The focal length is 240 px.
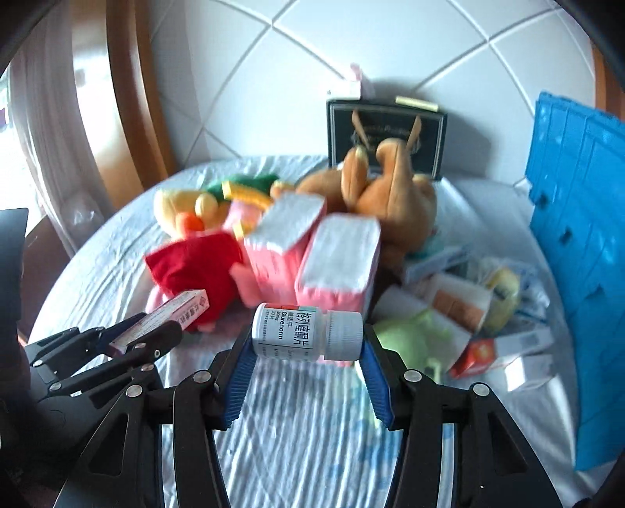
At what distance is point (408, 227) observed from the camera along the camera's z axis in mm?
215

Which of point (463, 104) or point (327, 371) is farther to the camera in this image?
point (463, 104)

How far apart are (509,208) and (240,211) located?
0.601 meters

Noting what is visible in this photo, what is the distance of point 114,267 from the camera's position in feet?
1.218

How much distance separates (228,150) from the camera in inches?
29.84

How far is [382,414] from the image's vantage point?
69 millimetres

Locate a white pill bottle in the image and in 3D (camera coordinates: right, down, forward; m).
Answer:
[307, 331], at (0.000, 0.028, 0.102)

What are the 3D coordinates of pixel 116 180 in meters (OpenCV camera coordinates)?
(-0.860, -0.386, 0.772)

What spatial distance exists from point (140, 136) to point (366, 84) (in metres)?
0.783

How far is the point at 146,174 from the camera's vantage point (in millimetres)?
723

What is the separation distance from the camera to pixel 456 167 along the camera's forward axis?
1.923 feet

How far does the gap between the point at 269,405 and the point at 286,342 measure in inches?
5.75

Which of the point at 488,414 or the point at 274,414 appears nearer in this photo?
the point at 488,414

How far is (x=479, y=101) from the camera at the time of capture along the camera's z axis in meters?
0.421

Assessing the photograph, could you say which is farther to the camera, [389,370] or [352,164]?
[352,164]

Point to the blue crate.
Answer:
[578,242]

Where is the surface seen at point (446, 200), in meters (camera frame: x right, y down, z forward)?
(0.298, -0.143, 0.444)

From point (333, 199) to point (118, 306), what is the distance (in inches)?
14.46

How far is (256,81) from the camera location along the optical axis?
1.840 feet
